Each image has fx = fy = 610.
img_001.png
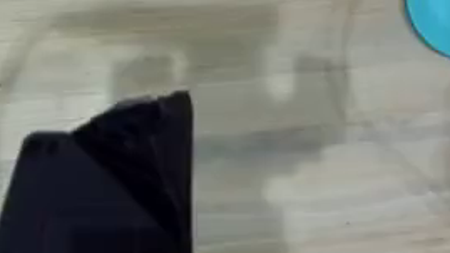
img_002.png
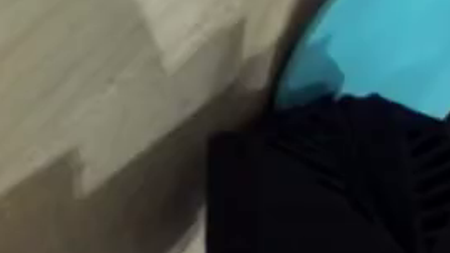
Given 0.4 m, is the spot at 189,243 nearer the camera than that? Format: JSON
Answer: {"answer": true}
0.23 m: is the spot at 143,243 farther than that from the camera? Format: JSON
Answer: {"answer": false}
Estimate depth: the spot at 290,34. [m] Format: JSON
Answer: {"answer_m": 0.172}
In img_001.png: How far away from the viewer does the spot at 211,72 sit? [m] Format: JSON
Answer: {"answer_m": 0.520}
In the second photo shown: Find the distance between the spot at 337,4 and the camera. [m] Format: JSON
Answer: {"answer_m": 0.184}
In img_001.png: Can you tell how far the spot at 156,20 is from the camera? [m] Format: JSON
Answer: {"answer_m": 0.510}
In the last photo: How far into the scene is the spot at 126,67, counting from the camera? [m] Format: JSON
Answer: {"answer_m": 0.115}
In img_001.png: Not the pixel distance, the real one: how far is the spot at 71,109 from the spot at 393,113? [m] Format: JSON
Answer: {"answer_m": 0.279}
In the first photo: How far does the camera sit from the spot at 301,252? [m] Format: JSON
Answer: {"answer_m": 0.547}
